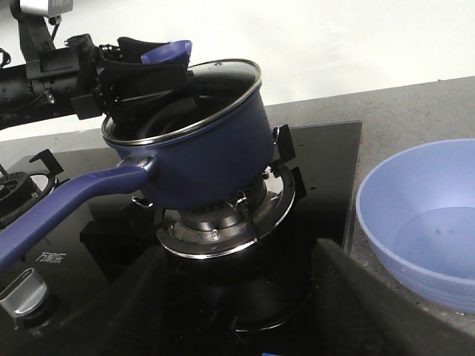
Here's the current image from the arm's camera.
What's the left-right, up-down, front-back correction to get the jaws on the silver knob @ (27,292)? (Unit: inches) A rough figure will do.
9 inches left, then 8 inches down, then 9 inches forward.

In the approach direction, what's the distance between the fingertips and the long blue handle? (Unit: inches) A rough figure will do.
About 7 inches.

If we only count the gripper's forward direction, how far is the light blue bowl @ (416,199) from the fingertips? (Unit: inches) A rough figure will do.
About 7 inches.

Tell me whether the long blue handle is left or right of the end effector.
Left.

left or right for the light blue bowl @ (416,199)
Right.

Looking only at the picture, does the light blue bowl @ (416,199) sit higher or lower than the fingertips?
Higher.

